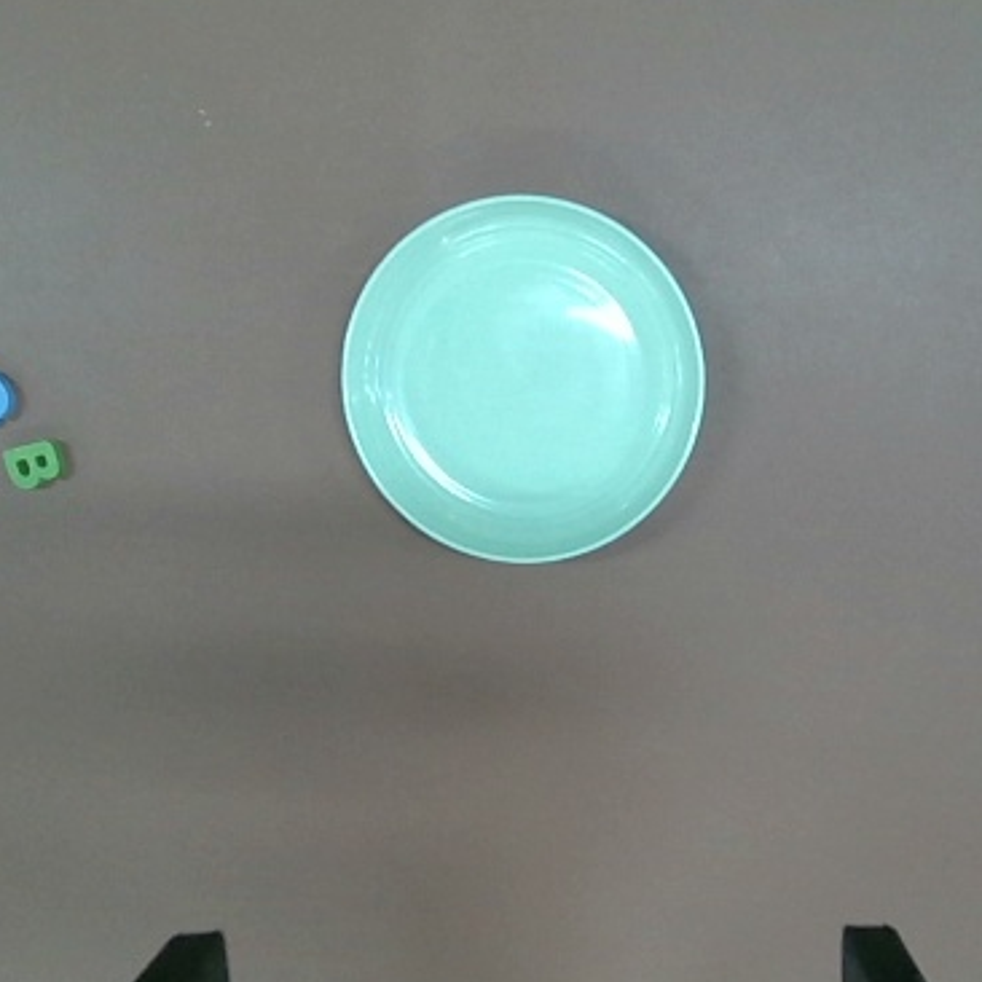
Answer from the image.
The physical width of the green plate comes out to 0.20 meters.
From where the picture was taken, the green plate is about 0.59 meters away.
